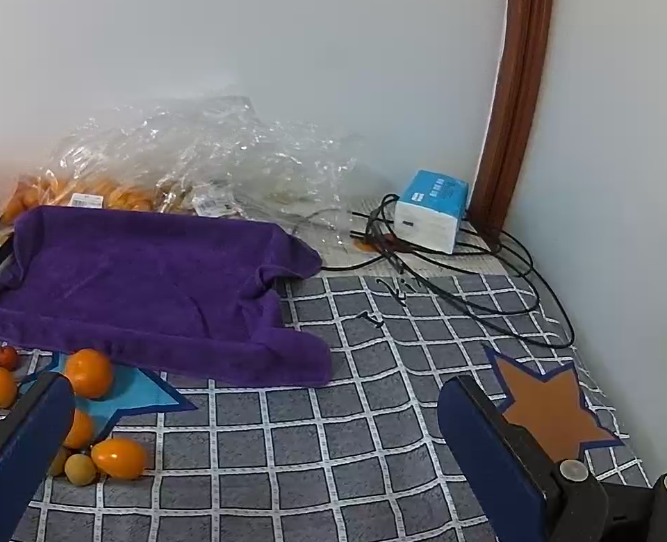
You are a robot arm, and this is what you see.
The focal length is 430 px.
| the towel tray at (137, 281) distance to camera | 43 centimetres |
| real distance the oranges at (89, 372) to point (520, 486) | 32 centimetres |
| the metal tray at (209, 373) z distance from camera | metal tray not found |
| oval orange fruit in frame | yep |
